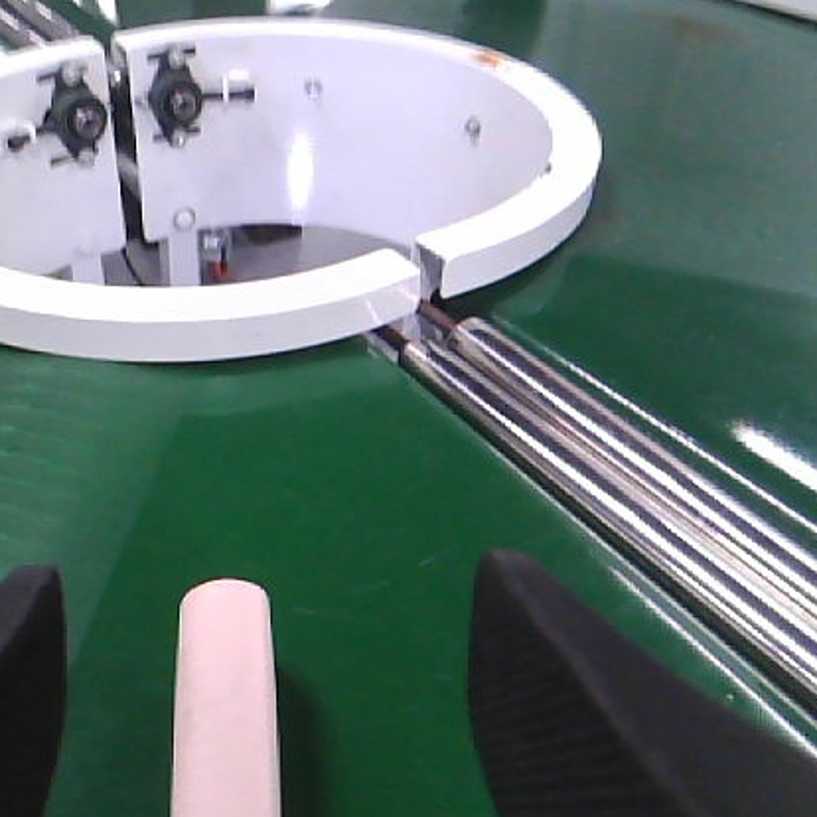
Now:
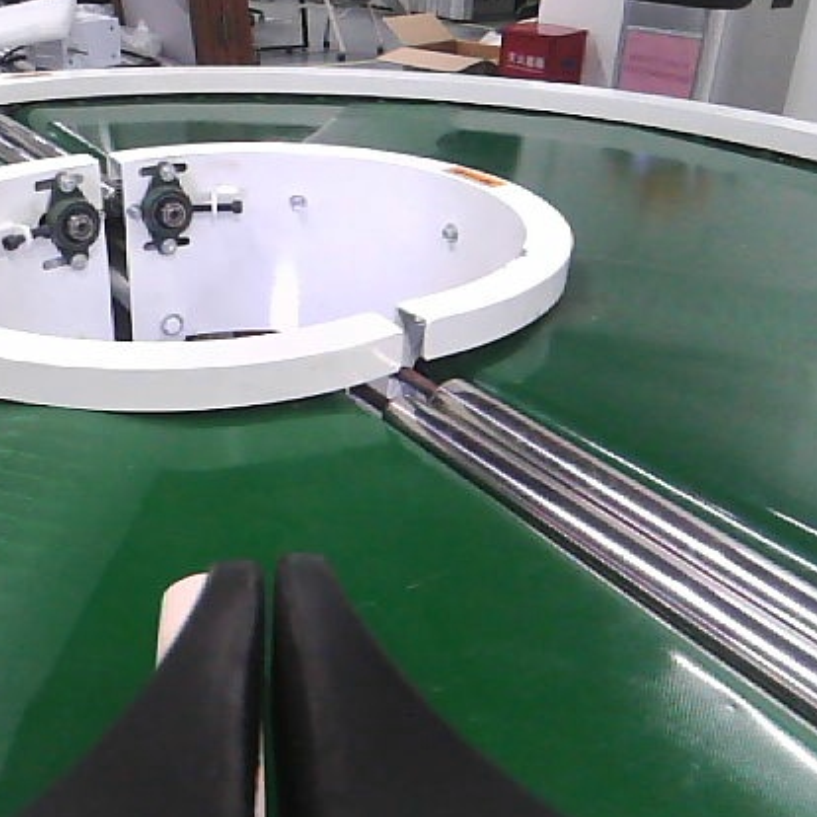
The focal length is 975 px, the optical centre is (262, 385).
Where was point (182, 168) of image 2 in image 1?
[191, 53]
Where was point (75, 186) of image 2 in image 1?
[80, 78]
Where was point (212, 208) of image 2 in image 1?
[223, 96]
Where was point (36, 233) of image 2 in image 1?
[41, 131]
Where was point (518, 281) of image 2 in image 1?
[542, 207]
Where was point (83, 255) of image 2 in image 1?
[91, 150]
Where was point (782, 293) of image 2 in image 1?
[816, 205]
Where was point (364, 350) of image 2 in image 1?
[379, 294]
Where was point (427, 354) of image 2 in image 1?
[444, 291]
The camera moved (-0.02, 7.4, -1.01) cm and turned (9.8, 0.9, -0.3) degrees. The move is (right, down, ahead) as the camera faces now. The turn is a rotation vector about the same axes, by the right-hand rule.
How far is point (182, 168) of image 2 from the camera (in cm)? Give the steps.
In image 1: (191, 53)
Lens distortion: small
Corrected for the turn = (191, 53) rotated by (-9.8, -0.9, 0.3) degrees = (180, 230)
Shift in y = 230 − 168 = 62 px
Pixels from centre = 230 − 385 = -155 px
Depth = (focal length × move down − pixels from centre × move ahead) / shift = (975 × 7.4 − (-155) × (-1.01)) / 62 = (7215 − 156.55) / 62 = 7058.45 / 62 = 113.8 cm
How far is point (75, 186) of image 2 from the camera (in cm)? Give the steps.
In image 1: (80, 78)
Lens distortion: small
Corrected for the turn = (80, 78) rotated by (-9.8, -0.9, 0.3) degrees = (72, 252)
Shift in y = 252 − 186 = 66 px
Pixels from centre = 252 − 385 = -133 px
Depth = (focal length × move down − pixels from centre × move ahead) / shift = (975 × 7.4 − (-133) × (-1.01)) / 66 = (7215 − 134.33) / 66 = 7080.67 / 66 = 107.3 cm
